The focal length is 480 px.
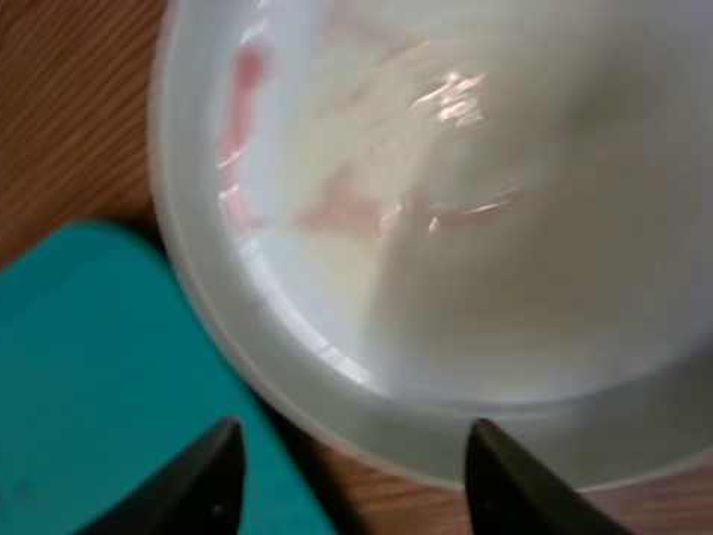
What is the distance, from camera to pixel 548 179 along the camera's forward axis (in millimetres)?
139

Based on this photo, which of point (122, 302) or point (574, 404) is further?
point (122, 302)

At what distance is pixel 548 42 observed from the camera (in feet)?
0.41

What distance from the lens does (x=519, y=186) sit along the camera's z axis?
0.462 ft

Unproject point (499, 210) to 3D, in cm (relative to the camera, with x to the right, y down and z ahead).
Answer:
(4.3, -1.7, 14.4)

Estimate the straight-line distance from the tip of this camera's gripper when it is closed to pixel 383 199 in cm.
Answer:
7.6

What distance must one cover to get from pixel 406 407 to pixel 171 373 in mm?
117

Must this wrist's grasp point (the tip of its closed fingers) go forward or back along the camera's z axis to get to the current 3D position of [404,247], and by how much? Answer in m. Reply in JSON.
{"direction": "forward", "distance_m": 0.057}

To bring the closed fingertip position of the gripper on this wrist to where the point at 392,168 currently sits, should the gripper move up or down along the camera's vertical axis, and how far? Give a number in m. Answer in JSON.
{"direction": "up", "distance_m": 0.064}

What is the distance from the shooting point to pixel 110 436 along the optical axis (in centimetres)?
25.7

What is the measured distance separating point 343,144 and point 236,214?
0.04m

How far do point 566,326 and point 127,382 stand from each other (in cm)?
20.3

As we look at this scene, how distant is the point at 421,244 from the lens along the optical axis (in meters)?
0.15

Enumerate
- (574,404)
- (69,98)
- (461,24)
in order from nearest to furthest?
1. (461,24)
2. (574,404)
3. (69,98)

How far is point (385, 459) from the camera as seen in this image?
156mm

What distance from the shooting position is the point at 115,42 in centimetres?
17.5

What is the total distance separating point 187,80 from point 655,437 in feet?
0.56

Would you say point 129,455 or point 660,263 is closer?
point 660,263

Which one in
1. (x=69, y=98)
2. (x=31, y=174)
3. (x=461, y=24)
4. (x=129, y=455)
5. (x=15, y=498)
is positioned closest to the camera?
(x=461, y=24)

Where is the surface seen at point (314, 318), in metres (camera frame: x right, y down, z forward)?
(-0.015, 0.018, 0.168)

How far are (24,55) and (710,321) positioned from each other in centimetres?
26.2

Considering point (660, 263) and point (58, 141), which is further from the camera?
point (58, 141)

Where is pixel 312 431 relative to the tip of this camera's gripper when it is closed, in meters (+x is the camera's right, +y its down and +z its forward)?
(-0.014, 0.021, 0.068)

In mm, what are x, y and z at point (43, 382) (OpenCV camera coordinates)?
(-172, 63, 262)

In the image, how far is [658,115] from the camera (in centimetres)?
12.5

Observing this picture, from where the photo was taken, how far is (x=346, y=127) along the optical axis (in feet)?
0.47

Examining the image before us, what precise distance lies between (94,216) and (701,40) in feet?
0.73
